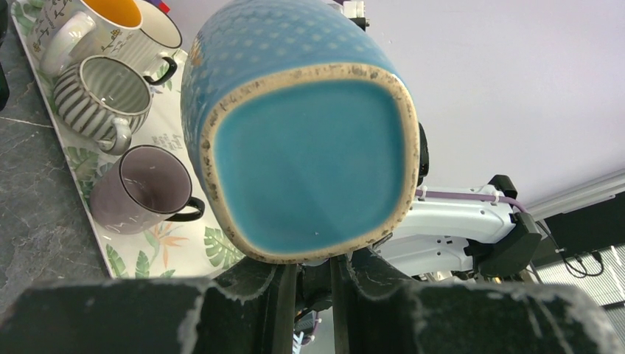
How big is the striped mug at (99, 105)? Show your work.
Real size: about 10.7 cm
Edge pixels: (79, 132), (128, 66)
Apparent size = sqrt((128 - 79)^2 + (132 - 66)^2) = 82 px
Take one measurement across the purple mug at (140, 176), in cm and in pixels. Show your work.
Real size: about 9.2 cm
Edge pixels: (134, 147), (151, 226)
Apparent size = sqrt((151 - 134)^2 + (226 - 147)^2) = 81 px
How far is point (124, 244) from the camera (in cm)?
39.3
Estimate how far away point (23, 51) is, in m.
0.400
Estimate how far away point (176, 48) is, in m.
0.494
